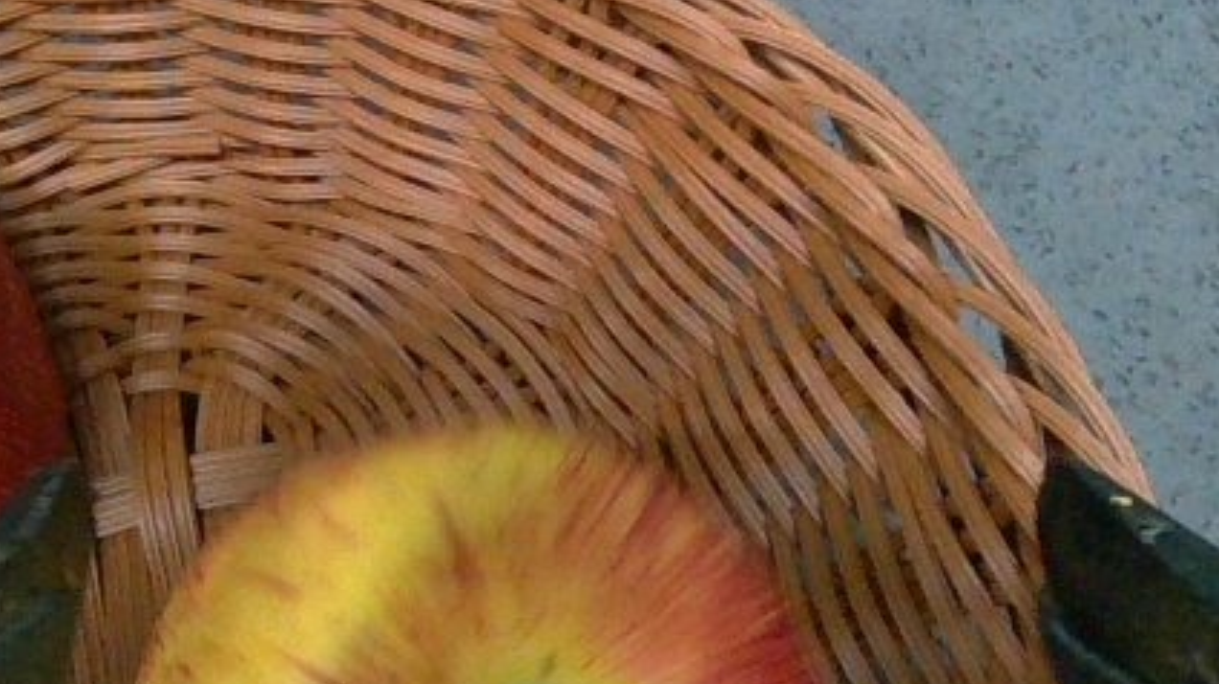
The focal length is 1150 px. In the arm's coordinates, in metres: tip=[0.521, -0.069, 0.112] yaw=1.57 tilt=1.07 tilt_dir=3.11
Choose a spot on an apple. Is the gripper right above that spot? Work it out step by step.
Apple: pixel (490, 679)
Spot straight below the gripper: (532, 502)
Gap right in the picture ~ -0.004 m
Gap up in the picture ~ -0.015 m
Picture right, in the arm's axes = (cos(yaw), sin(yaw)) = (cos(1.57), sin(1.57)) = (0.001, 1.000)
Picture up, in the arm's axes = (-sin(yaw), cos(yaw)) = (-1.000, 0.001)
Move = gap right * picture right + gap up * picture up = -0.004 * (0.001, 1.000) + (-0.015) * (-1.000, 0.001) = (0.015, -0.004) m
New position = tip + move = (0.521, -0.069) + (0.015, -0.004) = (0.536, -0.073) m
Length of the move = sqrt(0.015**2 + (-0.004)**2) = 0.016 m
Lined up (within 0.02 m)? 0.016 < 0.02, so yes
